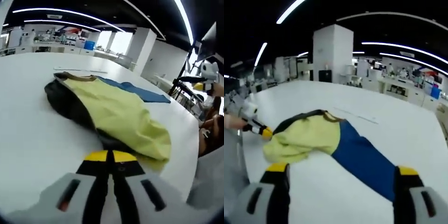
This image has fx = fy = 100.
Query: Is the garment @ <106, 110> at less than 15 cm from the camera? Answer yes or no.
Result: no
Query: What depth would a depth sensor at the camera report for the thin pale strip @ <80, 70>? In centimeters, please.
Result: 42.3 cm
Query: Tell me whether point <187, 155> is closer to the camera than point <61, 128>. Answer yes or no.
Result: no
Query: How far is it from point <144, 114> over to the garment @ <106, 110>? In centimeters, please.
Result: 7.8 cm
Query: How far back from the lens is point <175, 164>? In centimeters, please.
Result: 16.2 cm
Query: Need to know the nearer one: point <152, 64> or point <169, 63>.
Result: point <169, 63>
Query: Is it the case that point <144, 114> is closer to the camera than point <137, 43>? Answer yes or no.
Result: yes
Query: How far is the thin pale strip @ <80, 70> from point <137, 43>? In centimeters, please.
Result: 435.7 cm
